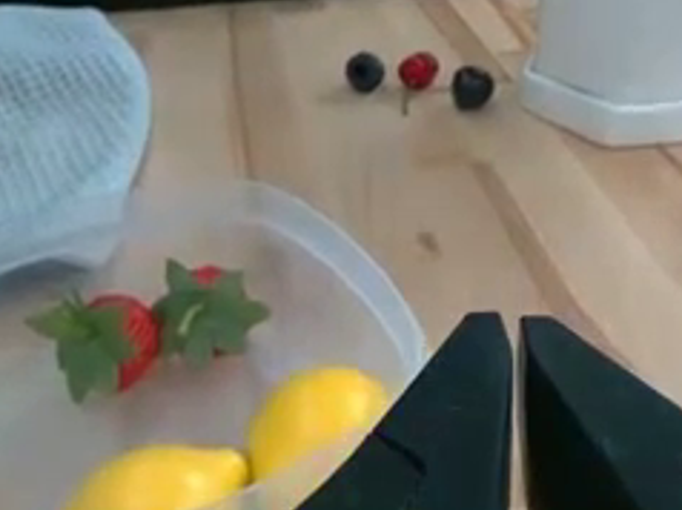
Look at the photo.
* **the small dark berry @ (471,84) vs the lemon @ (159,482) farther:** The small dark berry.
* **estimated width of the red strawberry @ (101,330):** 3.3 cm.
